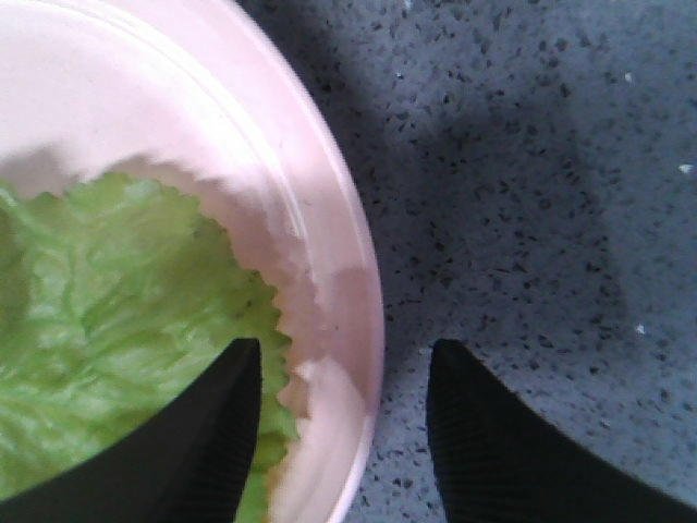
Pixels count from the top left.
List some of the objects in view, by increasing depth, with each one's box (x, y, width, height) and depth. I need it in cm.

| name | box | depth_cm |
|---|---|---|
| pink plate | [0, 0, 383, 523] | 12.4 |
| green lettuce leaf | [0, 173, 296, 350] | 13.1 |

